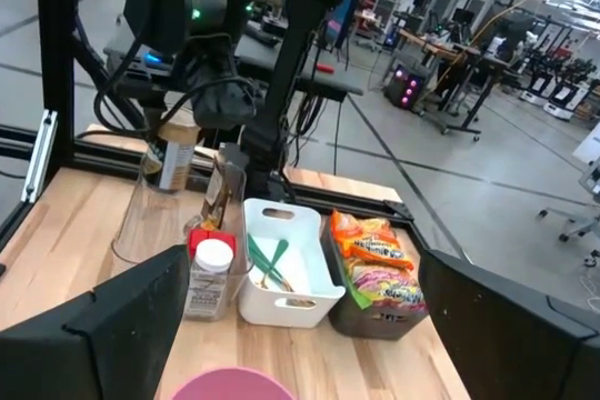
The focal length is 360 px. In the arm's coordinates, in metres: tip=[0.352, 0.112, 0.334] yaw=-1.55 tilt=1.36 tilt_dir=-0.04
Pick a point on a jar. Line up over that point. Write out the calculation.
Jar: pixel (173, 156)
Spot straight below the gripper: below the image
Gap right in the image: about -0.098 m
Gap up in the image: about 0.333 m
Image right, in the arm's axes = (cos(yaw), sin(yaw)) = (cos(-1.55), sin(-1.55)) = (0.021, -1.000)
Image up, in the arm's axes = (-sin(yaw), cos(yaw)) = (1.000, 0.021)
Move = gap right * image right + gap up * image up = -0.098 * (0.021, -1.000) + 0.333 * (1.000, 0.021) = (0.331, 0.105) m
Target = tip + move = (0.352, 0.112) + (0.331, 0.105) = (0.683, 0.217) m
Length of the move = sqrt(0.331^2 + 0.105^2) = 0.347 m
Lined up already (within 0.02 m)? 0.347 >= 0.02, so no
